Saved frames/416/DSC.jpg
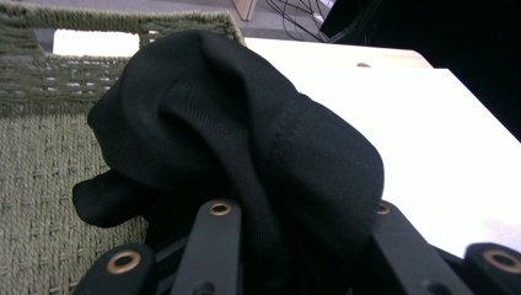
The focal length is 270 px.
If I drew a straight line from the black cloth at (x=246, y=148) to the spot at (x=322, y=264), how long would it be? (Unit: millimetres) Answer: 40mm
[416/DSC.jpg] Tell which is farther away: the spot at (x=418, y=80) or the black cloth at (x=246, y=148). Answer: the spot at (x=418, y=80)
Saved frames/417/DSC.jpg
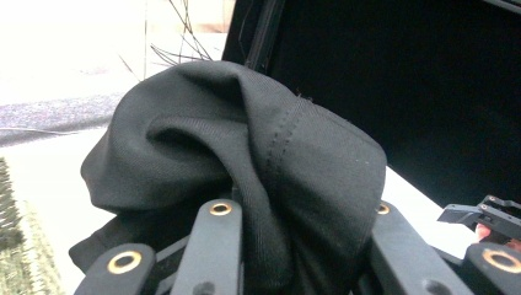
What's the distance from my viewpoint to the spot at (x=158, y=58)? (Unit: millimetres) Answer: 1968mm
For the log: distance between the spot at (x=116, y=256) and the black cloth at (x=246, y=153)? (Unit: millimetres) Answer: 43mm
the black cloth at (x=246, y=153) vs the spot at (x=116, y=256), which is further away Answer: the black cloth at (x=246, y=153)
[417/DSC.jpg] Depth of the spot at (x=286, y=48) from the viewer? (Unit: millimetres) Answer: 1480mm
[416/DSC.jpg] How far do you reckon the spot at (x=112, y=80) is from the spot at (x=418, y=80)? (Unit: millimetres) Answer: 586mm
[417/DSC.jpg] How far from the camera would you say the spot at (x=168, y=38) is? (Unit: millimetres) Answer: 1863mm
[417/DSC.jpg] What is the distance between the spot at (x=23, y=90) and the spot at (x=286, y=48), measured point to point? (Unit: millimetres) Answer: 1428mm
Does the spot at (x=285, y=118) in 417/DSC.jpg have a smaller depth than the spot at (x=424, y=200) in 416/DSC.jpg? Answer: yes
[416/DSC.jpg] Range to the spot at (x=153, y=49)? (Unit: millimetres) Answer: 92mm
